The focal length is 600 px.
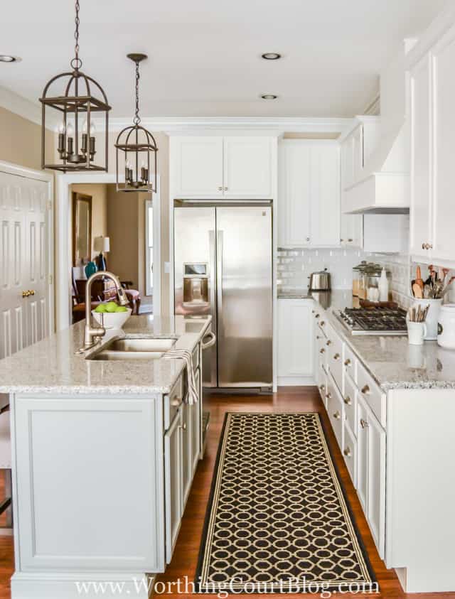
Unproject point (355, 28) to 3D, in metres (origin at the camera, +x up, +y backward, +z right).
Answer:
(1.53, -3.40, 0.73)

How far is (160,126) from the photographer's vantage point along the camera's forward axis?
19.2ft

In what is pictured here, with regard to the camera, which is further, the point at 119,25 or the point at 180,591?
the point at 119,25

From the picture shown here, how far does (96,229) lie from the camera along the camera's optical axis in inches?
413

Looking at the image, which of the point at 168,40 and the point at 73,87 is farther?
the point at 73,87

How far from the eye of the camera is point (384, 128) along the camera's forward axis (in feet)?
13.2

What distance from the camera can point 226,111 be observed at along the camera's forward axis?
5492 mm

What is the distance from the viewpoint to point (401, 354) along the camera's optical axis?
286cm

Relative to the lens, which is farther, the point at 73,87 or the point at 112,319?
the point at 73,87

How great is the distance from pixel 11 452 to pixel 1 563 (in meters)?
0.65

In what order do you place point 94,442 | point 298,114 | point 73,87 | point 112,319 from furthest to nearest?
point 298,114
point 73,87
point 112,319
point 94,442

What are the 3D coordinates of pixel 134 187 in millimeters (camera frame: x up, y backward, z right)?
(708, -3814, -589)

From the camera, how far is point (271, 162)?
5586 millimetres

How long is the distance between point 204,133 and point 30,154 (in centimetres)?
158

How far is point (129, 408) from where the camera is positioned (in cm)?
230

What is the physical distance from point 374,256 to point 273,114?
165cm

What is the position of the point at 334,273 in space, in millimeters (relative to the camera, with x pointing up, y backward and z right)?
(264, -6203, 1104)

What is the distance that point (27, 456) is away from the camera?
2338 mm

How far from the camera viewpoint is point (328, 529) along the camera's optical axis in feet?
9.63

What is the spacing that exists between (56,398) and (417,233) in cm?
200

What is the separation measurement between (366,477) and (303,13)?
7.80 feet

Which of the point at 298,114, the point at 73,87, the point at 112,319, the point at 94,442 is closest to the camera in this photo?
the point at 94,442

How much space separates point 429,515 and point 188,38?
287 cm
